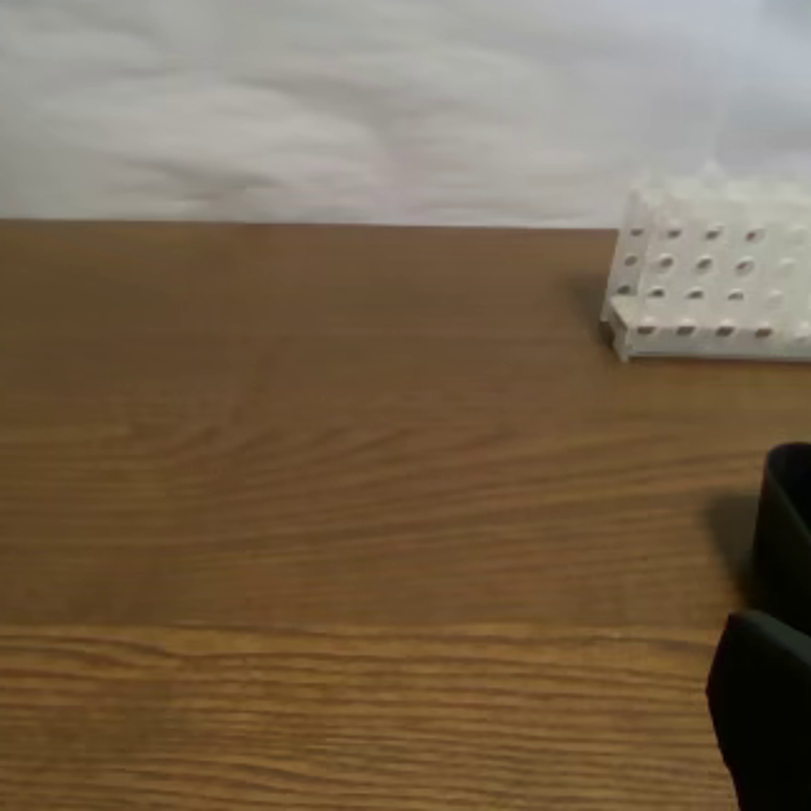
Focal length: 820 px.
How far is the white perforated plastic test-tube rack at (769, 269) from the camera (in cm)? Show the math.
Actual span ≈ 9.9 cm
Edge pixels: (793, 359), (801, 184)
Span in the image = √((801 − 793)² + (359 − 184)²) = 175 px
Depth = focal length × actual span ÷ span in the image = 820 × 9.9 ÷ 175 = 46.4 cm
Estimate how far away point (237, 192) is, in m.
0.619
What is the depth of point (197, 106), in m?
0.584
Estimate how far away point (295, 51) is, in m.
0.563
